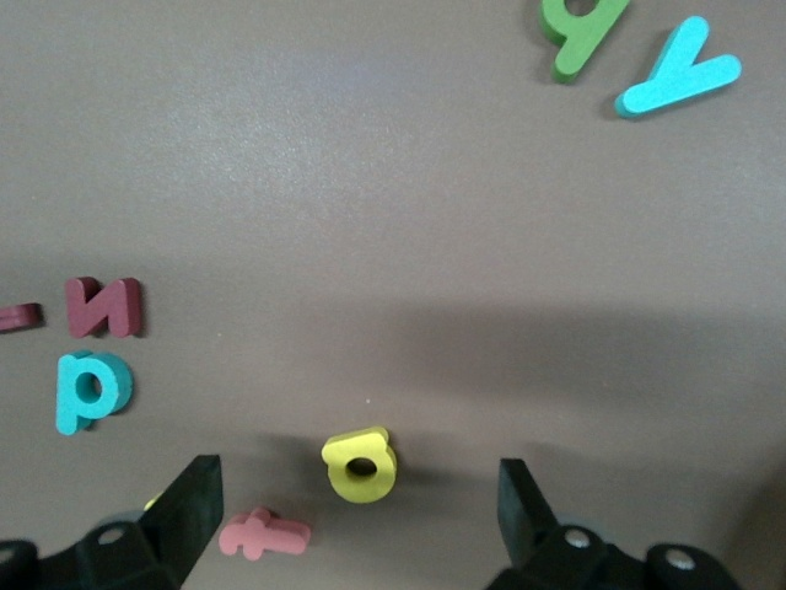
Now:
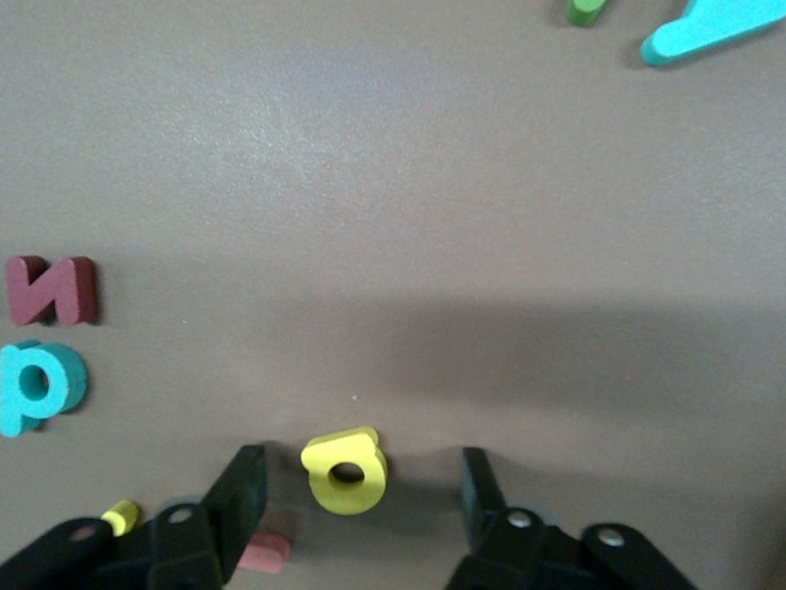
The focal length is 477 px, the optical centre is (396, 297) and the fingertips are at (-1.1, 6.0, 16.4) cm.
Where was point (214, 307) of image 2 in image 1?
[245, 322]
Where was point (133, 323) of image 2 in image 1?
[173, 336]
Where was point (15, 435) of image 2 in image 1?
[70, 433]
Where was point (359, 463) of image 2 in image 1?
[372, 458]
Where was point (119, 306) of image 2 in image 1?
[162, 321]
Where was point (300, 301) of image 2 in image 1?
[320, 316]
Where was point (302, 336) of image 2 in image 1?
[322, 347]
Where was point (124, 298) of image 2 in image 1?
[166, 313]
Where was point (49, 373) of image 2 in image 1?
[102, 379]
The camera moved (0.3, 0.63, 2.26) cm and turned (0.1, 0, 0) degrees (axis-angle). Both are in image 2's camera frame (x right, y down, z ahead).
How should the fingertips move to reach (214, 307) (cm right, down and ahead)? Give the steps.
In image 1: (245, 322)
Lens distortion: small
Corrected for the turn = (245, 322) rotated by (-0.1, 0, 0) degrees = (245, 323)
Parallax in x = 245 - 214 = 31 px
Pixels from centre = 245 - 396 = -151 px
Depth = (focal length * move right - pixels from centre * move ahead) / parallax = (477 * 0.3 - (-151) * 2.26) / 31 = (143.1 - (-341.26)) / 31 = 484.36 / 31 = 15.6 cm
Right of the camera = (x - centre x) * depth / focal length = (214 - 396) * 15.6 / 477 = -6.0 cm
Down from the camera = (y - centre y) * depth / focal length = (307 - 297) * 15.6 / 477 = 0.3 cm
Offset = (right, down, depth) - fingertips = (-6.0, 0.3, 15.6) - (-1.1, 6.0, 16.4) = (-4.9, -5.7, -0.8) cm
Between the fingers? no
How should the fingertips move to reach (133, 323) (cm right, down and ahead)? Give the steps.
In image 1: (173, 336)
Lens distortion: small
Corrected for the turn = (173, 336) rotated by (-0.1, 0, 0) degrees = (173, 337)
Parallax in x = 173 - 133 = 40 px
Pixels from centre = 173 - 396 = -223 px
Depth = (focal length * move right - pixels from centre * move ahead) / parallax = (477 * 0.3 - (-223) * 2.26) / 40 = (143.1 - (-503.98)) / 40 = 647.08 / 40 = 16.2 cm
Right of the camera = (x - centre x) * depth / focal length = (133 - 396) * 16.2 / 477 = -8.9 cm
Down from the camera = (y - centre y) * depth / focal length = (323 - 297) * 16.2 / 477 = 0.9 cm
Offset = (right, down, depth) - fingertips = (-8.9, 0.9, 16.2) - (-1.1, 6.0, 16.4) = (-7.8, -5.1, -0.2) cm
Between the fingers? no
